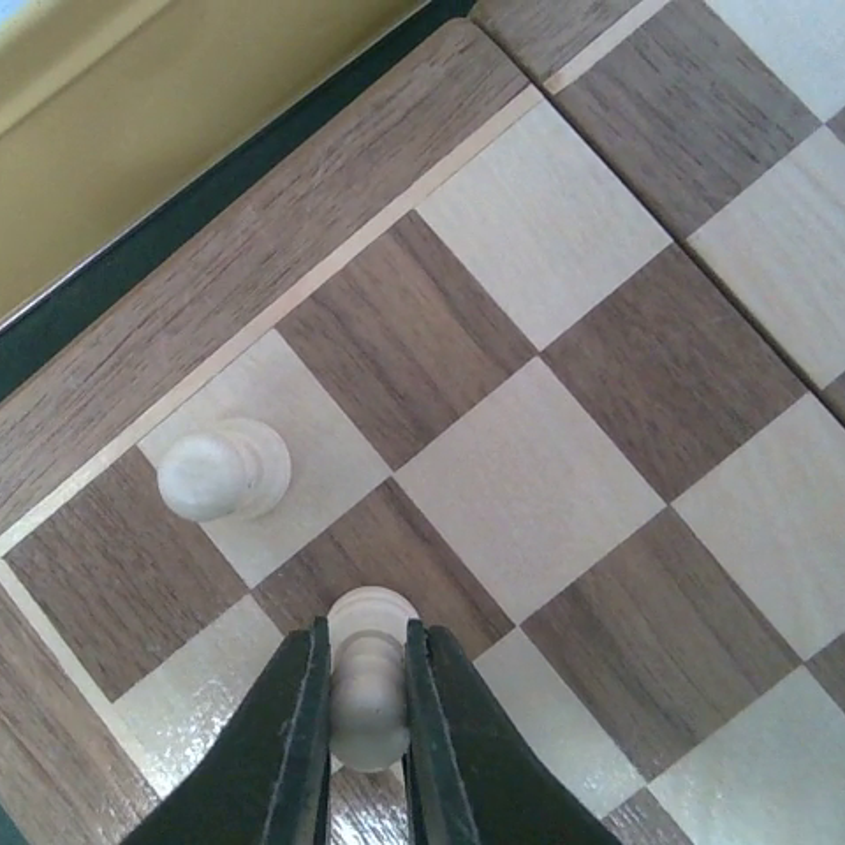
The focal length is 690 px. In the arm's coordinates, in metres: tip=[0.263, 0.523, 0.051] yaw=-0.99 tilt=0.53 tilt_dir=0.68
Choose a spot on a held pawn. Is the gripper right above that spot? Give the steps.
Held pawn: pixel (368, 719)
Spot straight below the gripper: (366, 664)
Offset right in the image ≈ 0.001 m
Offset up in the image ≈ -0.003 m
Image right, in the arm's axes = (cos(yaw), sin(yaw)) = (cos(-0.99), sin(-0.99)) = (0.549, -0.836)
Image up, in the arm's axes = (-sin(yaw), cos(yaw)) = (0.836, 0.549)
Move = offset right × image right + offset up × image up = 0.001 × (0.549, -0.836) + (-0.003) × (0.836, 0.549) = (-0.002, -0.002) m
Target = tip + move = (0.263, 0.523) + (-0.002, -0.002) = (0.261, 0.521) m
Distance to move = √((-0.002)² + (-0.002)²) = 0.003 m
Lined up (within 0.02 m)? 0.003 < 0.02, so yes
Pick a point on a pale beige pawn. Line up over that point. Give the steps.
Pale beige pawn: pixel (367, 655)
Spot straight below the gripper: (366, 664)
Offset right in the image ≈ 0.001 m
Offset up in the image ≈ 0.003 m
Image right, in the arm's axes = (cos(yaw), sin(yaw)) = (cos(-0.99), sin(-0.99)) = (0.549, -0.836)
Image up, in the arm's axes = (-sin(yaw), cos(yaw)) = (0.836, 0.549)
Move = offset right × image right + offset up × image up = 0.001 × (0.549, -0.836) + 0.003 × (0.836, 0.549) = (0.003, 0.001) m
Target = tip + move = (0.263, 0.523) + (0.003, 0.001) = (0.266, 0.524) m
Distance to move = √(0.003² + 0.001²) = 0.003 m
Lined up to begin with (within 0.02 m)? 0.003 < 0.02, so yes
